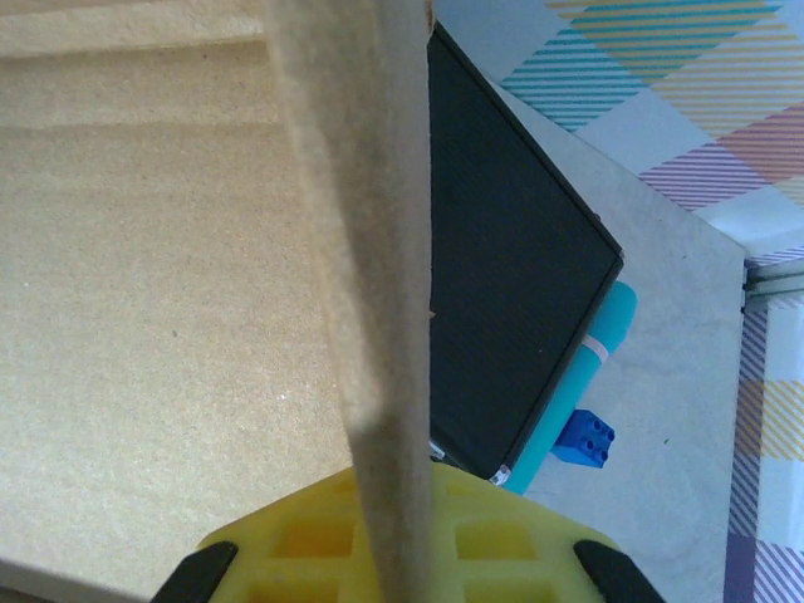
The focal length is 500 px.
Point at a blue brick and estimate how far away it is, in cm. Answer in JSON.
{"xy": [584, 440], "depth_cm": 35.6}
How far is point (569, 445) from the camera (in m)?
0.359
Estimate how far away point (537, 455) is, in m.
0.345
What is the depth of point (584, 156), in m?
0.457
